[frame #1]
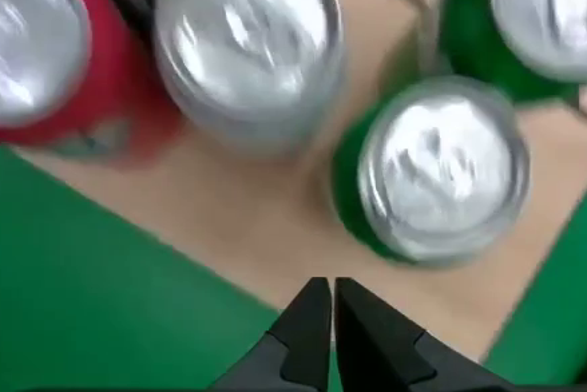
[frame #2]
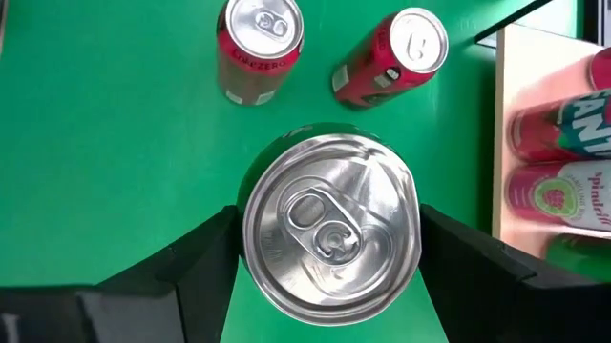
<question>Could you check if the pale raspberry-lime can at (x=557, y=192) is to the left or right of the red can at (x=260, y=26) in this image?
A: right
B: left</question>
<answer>A</answer>
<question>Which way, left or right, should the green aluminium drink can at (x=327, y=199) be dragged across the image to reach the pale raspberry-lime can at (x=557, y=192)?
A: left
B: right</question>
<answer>B</answer>
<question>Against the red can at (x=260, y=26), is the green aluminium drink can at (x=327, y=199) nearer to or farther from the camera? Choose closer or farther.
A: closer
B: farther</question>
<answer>A</answer>
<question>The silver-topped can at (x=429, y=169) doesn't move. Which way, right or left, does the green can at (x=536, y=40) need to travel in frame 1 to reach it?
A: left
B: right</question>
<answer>A</answer>
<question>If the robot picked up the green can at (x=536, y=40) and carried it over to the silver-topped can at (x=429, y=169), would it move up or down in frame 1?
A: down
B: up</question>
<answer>A</answer>
